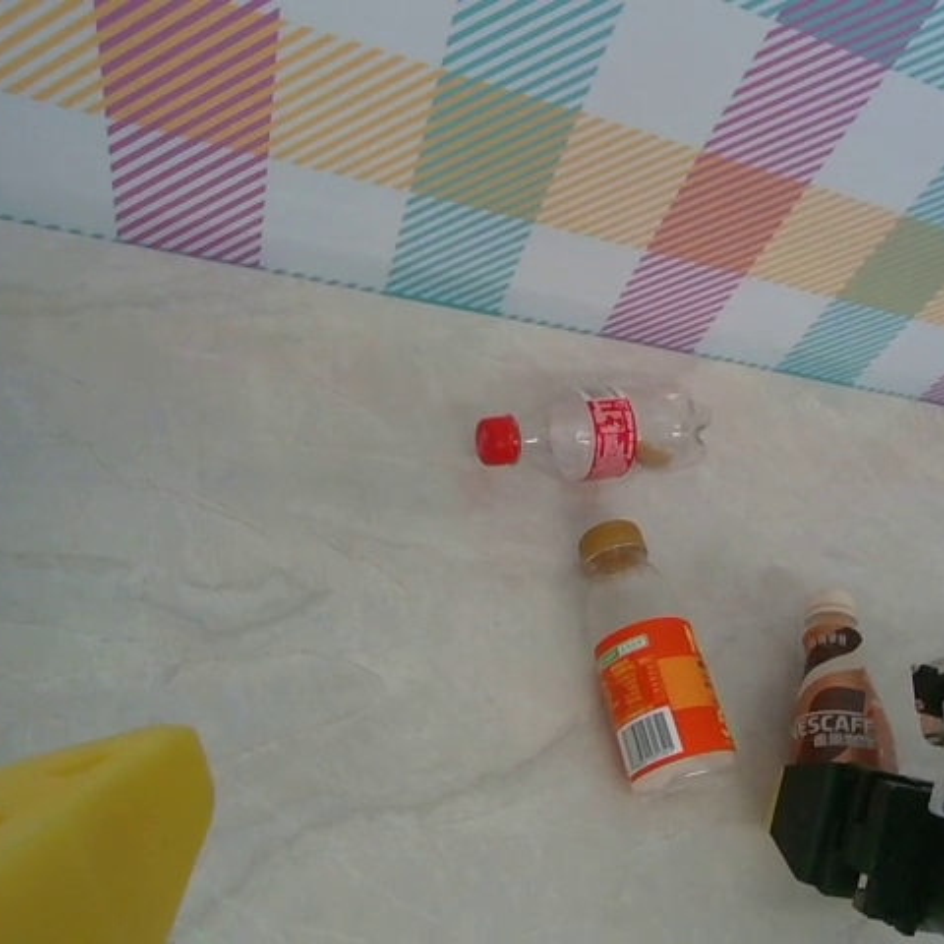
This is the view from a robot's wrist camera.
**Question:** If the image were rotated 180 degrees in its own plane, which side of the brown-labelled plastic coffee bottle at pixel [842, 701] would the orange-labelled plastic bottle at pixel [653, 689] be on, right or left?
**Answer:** right

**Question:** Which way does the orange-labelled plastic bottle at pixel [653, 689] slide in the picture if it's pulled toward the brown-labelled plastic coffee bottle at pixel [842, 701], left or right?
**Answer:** right

